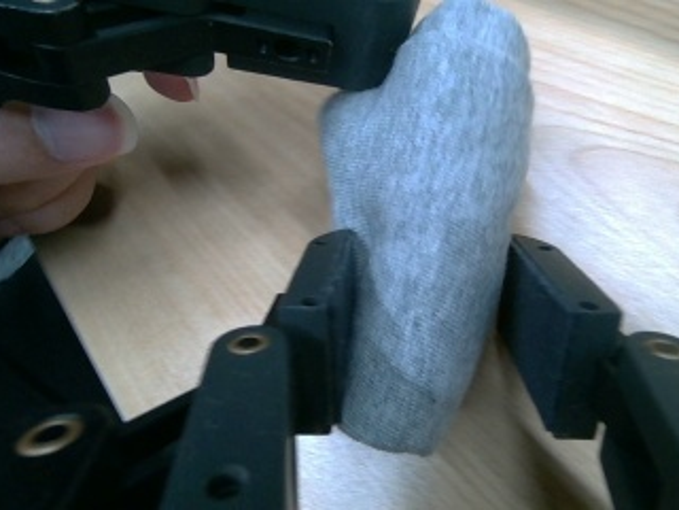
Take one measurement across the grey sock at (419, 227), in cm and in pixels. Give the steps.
Actual size ~ 3.3 cm
Opposite edges: (338, 227), (508, 227)
Size in pixels = 508 - 338 = 170 px
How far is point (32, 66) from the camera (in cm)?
7.7
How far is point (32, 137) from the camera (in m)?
0.093
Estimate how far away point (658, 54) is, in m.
0.129
